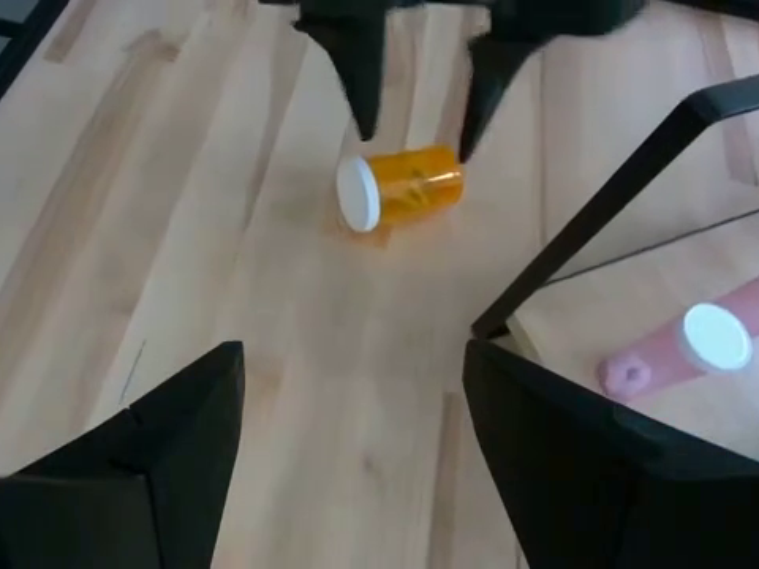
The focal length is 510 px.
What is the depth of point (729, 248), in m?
0.285
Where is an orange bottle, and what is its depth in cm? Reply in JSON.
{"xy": [400, 187], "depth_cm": 29.7}
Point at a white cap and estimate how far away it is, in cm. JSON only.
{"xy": [354, 180], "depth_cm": 29.7}
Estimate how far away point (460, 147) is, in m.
0.272
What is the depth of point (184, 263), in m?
0.299
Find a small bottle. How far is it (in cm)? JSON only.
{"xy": [698, 346], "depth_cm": 19.0}
